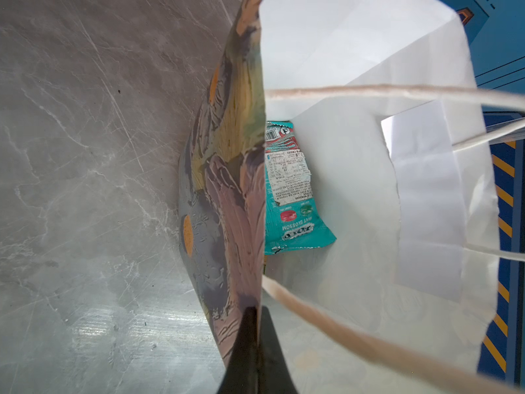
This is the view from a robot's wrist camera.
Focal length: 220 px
Straight-line range from the fingertips to the teal packet seen at <296, 230>: seventeen centimetres.
